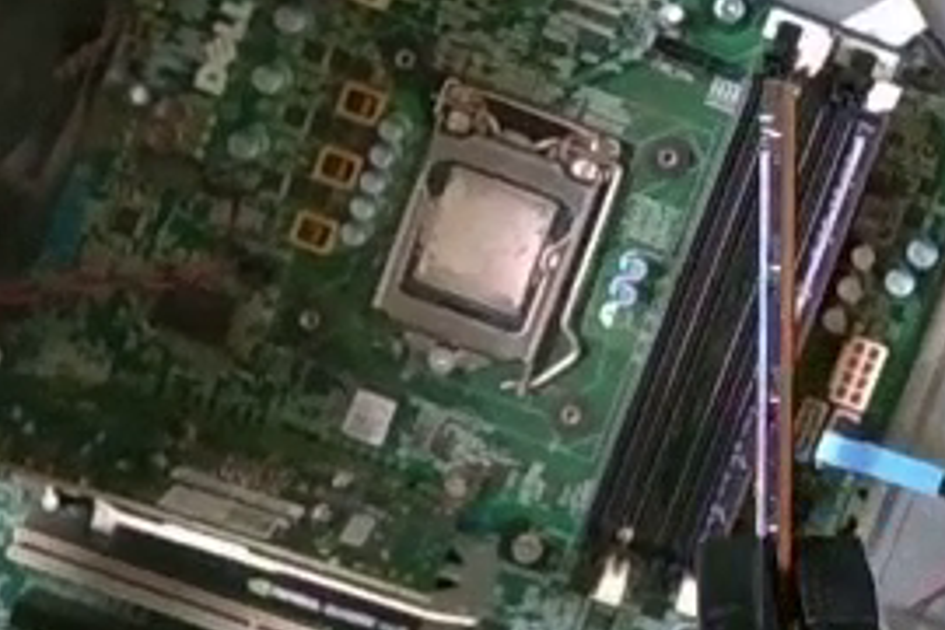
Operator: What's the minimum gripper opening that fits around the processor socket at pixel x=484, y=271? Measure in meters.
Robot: approx. 0.050 meters
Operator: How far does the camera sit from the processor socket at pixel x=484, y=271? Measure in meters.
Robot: approx. 0.370 meters
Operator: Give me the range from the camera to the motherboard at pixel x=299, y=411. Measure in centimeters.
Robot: approx. 37.6 centimeters
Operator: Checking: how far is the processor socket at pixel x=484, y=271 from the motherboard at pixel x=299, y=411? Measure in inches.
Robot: approx. 2.5 inches
